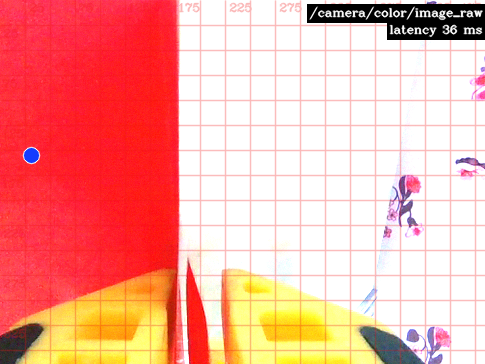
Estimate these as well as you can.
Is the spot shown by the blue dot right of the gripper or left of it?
Hmm, left.
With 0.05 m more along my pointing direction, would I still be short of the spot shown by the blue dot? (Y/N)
N
